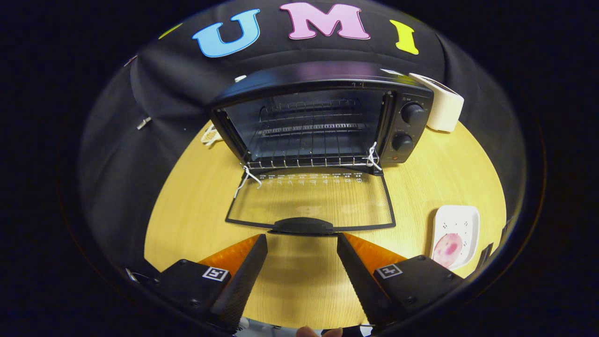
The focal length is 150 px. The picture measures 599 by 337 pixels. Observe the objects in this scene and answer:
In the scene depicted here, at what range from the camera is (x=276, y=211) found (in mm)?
274

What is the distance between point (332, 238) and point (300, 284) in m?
0.10

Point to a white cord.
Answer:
(210, 135)

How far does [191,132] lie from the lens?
66.4 cm

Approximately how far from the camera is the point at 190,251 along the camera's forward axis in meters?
0.23

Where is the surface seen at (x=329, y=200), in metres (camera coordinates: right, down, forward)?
(0.046, 0.053, 0.269)

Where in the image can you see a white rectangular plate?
[460, 222]

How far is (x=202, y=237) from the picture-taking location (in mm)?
257

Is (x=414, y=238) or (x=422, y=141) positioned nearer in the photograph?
(x=414, y=238)

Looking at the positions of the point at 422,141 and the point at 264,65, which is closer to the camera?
the point at 422,141

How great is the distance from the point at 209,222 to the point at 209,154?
0.28m

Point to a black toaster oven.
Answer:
[323, 117]

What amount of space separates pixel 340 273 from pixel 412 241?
0.447 ft

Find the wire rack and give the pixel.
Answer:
(309,140)

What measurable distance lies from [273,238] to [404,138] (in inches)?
11.85

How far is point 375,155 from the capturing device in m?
0.26

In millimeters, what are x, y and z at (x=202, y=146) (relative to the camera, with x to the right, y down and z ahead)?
(-395, -125, 496)

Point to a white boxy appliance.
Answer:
(442, 107)

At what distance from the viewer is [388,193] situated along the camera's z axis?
25.5 centimetres

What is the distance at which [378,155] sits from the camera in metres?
0.26

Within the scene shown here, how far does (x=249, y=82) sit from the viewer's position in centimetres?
22.1

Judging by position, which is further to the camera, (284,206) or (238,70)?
(238,70)

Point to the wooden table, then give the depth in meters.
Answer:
[196,210], 0.306 meters
